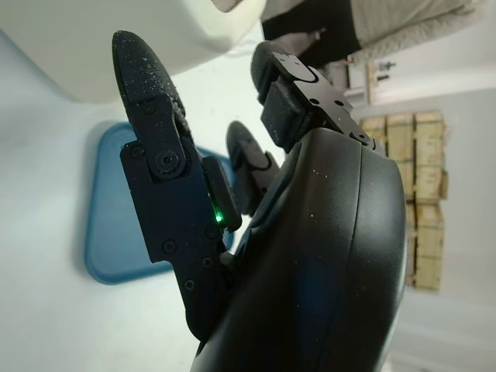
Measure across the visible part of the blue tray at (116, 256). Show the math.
Real span ≈ 13.3 cm
Edges: (97, 154), (132, 279)
Span in pixels = √((132 - 97)² + (279 - 154)²) = 130 px
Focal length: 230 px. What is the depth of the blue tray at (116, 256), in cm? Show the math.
Distance from the camera = focal length × real span / span in pixels = 230 × 13.3 / 130 = 23.5 cm
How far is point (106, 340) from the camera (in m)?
0.228
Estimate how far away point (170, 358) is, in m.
0.296
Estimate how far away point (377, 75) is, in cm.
339.6
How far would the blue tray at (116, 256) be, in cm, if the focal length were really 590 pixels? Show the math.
Distance from the camera = focal length × real span / span in pixels = 590 × 13.3 / 130 = 60.4 cm
